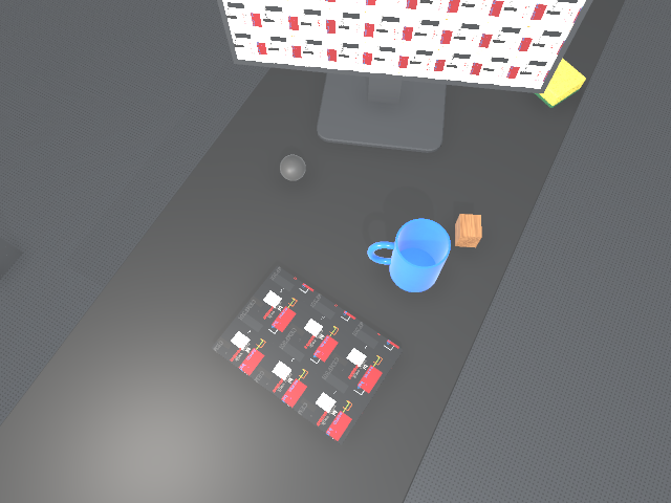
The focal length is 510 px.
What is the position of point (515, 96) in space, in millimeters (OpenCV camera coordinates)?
(325, -279, 922)

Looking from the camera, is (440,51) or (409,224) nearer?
(409,224)

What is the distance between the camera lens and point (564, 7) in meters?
0.674

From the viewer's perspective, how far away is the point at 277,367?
28.41 inches

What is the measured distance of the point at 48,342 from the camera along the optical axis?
1.670m

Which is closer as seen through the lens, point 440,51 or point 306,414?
point 306,414

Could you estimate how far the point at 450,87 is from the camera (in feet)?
3.060

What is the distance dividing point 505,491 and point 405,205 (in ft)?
3.511

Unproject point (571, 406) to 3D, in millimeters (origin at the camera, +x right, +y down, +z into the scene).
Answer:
(726, 475, 1567)

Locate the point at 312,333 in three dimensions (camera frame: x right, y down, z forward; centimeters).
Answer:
(-3.3, 11.9, 74.0)

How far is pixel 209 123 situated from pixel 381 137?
130.3cm

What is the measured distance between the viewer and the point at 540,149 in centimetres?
87.7

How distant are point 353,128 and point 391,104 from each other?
0.085 meters

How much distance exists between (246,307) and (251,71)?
62.85 inches

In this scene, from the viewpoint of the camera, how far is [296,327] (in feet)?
2.441

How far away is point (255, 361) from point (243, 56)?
490 mm

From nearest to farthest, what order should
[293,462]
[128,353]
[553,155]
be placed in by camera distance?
[293,462] → [128,353] → [553,155]

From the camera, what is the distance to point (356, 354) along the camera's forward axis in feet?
2.385

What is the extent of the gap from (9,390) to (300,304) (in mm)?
1345

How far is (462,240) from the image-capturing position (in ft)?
2.581

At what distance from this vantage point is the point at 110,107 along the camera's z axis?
6.707 ft

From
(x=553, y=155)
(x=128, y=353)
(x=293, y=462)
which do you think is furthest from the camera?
(x=553, y=155)

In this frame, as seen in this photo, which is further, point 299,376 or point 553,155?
point 553,155
